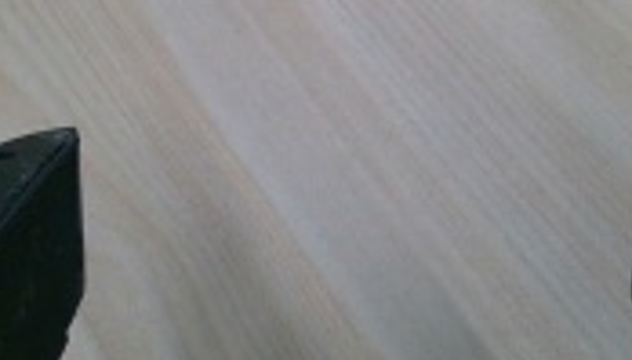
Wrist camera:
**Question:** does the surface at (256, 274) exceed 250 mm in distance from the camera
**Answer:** No

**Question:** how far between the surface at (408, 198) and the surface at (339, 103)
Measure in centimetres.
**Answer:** 2.4 cm

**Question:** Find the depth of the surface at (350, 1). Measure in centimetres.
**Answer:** 16.9 cm

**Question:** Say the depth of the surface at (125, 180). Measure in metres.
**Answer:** 0.151 m

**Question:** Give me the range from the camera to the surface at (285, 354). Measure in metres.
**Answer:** 0.137 m

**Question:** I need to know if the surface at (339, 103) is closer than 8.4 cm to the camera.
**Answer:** No

